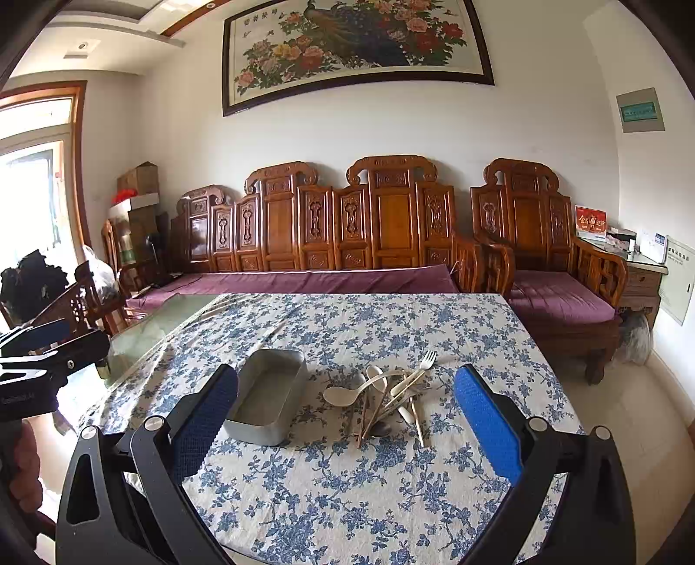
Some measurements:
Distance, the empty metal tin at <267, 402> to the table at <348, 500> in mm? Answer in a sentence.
The 3D distance between the empty metal tin at <267, 402> and the table at <348, 500> comes to 259 mm.
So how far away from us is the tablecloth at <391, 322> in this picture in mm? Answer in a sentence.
The tablecloth at <391, 322> appears at a camera distance of 734 mm.
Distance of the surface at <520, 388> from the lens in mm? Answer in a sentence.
Looking through the camera, the surface at <520, 388> is about 427 mm away.
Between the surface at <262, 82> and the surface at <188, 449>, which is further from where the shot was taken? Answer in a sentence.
Given the surface at <188, 449> and the surface at <262, 82>, the farther one from the lens is the surface at <262, 82>.
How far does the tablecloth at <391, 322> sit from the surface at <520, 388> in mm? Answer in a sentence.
The real-world distance between the surface at <520, 388> and the tablecloth at <391, 322> is approximately 394 mm.
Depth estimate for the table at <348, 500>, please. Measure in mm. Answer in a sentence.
The range from the camera to the table at <348, 500> is 285 mm.
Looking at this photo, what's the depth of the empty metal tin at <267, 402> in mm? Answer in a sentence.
In camera coordinates, the empty metal tin at <267, 402> has a depth of 480 mm.
